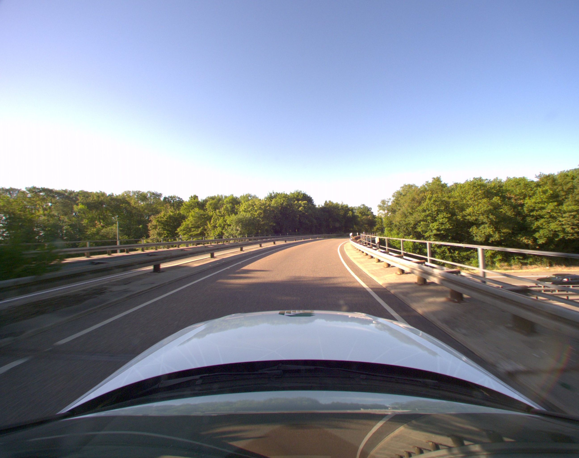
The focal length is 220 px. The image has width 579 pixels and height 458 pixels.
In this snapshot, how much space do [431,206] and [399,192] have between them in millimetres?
8933

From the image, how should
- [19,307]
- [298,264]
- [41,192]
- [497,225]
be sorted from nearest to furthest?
[19,307], [298,264], [497,225], [41,192]

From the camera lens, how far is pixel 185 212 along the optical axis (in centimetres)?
5953

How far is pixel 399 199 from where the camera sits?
48.3 metres

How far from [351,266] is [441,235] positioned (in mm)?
42905

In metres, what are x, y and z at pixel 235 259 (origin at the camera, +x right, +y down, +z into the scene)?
(-3.05, 1.62, 11.40)

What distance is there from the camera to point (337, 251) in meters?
16.3

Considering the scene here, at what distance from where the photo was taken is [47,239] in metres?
4.13

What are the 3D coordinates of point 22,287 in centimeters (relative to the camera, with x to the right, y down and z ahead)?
(-457, 98, 365)

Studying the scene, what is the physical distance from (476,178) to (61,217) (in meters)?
125

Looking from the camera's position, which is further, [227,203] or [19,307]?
[227,203]

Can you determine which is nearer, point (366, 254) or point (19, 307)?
point (19, 307)

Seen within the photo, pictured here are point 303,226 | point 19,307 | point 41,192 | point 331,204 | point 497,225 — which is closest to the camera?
point 19,307

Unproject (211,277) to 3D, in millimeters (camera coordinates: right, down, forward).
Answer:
(-2647, 1601, 7012)

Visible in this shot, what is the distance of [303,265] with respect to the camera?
974cm

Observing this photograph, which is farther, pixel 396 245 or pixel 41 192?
pixel 41 192

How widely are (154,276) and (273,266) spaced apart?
4378 millimetres

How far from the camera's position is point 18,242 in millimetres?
3435

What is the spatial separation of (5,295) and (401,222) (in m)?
48.3

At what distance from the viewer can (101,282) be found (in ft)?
21.9

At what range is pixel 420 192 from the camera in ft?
167

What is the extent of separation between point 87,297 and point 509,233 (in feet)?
195

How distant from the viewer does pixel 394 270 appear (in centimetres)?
764
